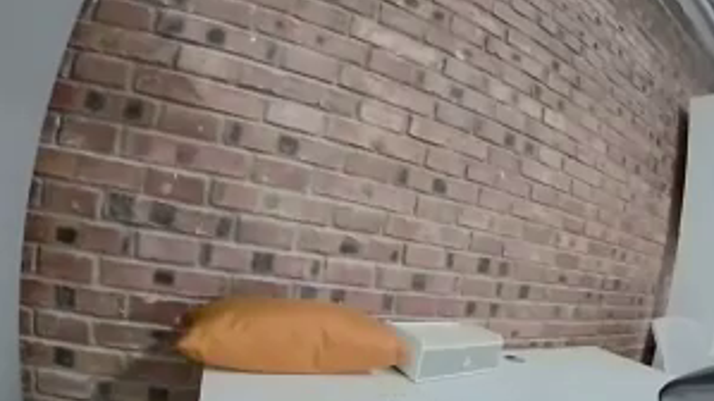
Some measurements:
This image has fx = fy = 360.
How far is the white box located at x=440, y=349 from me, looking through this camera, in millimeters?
Roughly 695 mm.
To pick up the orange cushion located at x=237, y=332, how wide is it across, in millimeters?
Roughly 121 mm.
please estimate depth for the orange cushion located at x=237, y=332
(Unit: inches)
Roughly 20.3 in.
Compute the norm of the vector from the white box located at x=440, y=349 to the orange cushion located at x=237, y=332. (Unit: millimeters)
Roughly 378 mm.
